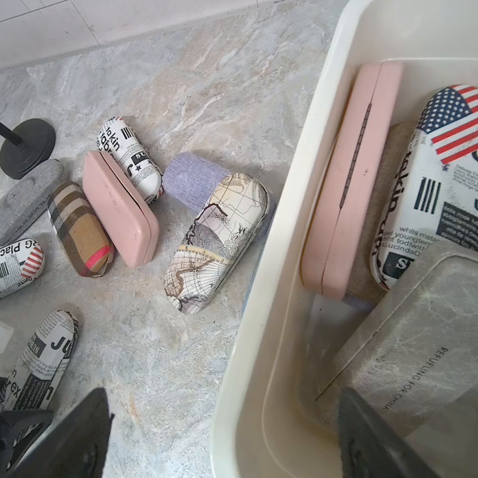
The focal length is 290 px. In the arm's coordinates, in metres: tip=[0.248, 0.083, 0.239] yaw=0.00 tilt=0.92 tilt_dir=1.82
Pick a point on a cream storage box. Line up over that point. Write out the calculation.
Cream storage box: at (333, 68)
Going straight down, the gripper lands at: (258, 391)
Offset right in the image: about 0.060 m
Offset up in the image: about 0.175 m
Image right, in the arm's axes = (cos(yaw), sin(yaw)) = (cos(0.00), sin(0.00)) = (1.000, 0.000)
Image up, in the arm's axes = (-sin(yaw), cos(yaw)) = (0.000, 1.000)
Move = offset right * image right + offset up * image up = 0.060 * (1.000, 0.000) + 0.175 * (0.000, 1.000) = (0.060, 0.175) m
Goal = tip + move = (0.248, 0.083) + (0.060, 0.175) = (0.308, 0.258) m
Distance to move = sqrt(0.060^2 + 0.175^2) = 0.185 m
Lined up to begin with (within 0.02 m)? 0.185 >= 0.02, so no
